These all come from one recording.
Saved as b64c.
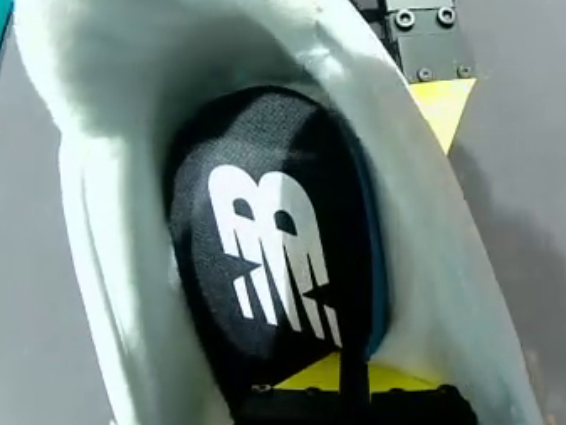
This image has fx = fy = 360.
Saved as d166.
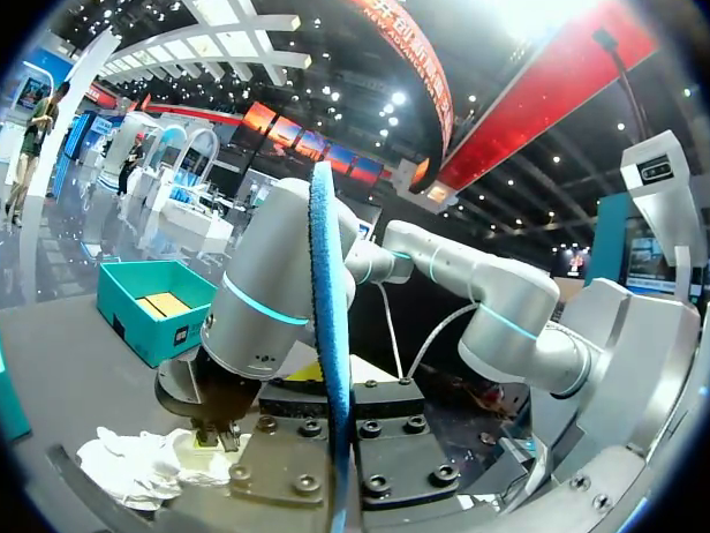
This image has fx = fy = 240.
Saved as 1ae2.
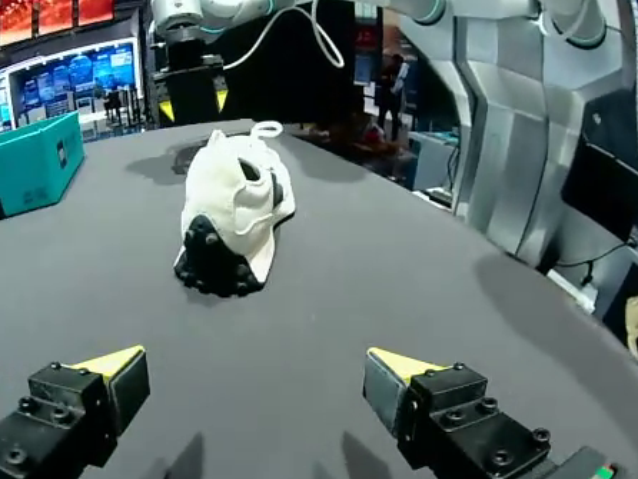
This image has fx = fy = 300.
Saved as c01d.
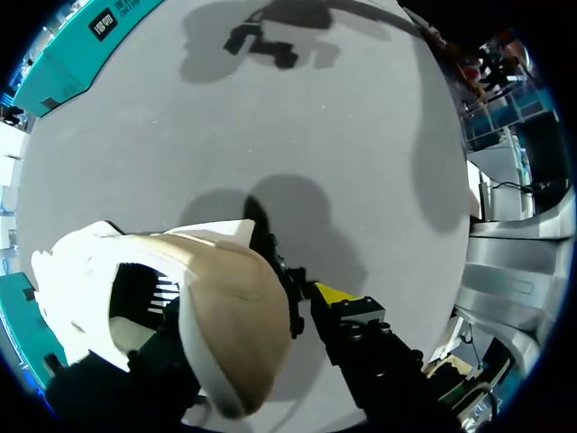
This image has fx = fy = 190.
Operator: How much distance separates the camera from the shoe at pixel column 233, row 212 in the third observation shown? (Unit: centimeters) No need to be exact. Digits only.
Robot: 23
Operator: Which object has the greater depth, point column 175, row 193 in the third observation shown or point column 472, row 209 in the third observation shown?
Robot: point column 472, row 209 in the third observation shown
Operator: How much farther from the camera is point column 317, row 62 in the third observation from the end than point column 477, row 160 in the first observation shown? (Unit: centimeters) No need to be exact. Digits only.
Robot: 405
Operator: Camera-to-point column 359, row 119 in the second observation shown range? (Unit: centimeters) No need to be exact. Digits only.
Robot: 586
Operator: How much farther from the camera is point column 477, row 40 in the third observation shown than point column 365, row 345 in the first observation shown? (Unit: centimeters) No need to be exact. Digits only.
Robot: 35
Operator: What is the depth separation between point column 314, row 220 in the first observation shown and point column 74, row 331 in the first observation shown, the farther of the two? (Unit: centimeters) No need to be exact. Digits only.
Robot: 7
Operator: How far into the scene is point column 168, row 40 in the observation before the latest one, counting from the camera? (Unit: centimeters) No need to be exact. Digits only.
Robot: 39
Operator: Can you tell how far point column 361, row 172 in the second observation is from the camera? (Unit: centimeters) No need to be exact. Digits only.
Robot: 678
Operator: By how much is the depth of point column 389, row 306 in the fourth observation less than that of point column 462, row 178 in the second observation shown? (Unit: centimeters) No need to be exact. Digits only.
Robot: 589
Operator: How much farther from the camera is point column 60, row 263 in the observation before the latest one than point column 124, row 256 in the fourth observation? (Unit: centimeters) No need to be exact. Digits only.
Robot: 19
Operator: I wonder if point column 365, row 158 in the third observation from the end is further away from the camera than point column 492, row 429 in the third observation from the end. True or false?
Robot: true
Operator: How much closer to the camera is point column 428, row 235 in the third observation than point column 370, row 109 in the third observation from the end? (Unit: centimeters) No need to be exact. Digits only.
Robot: 485
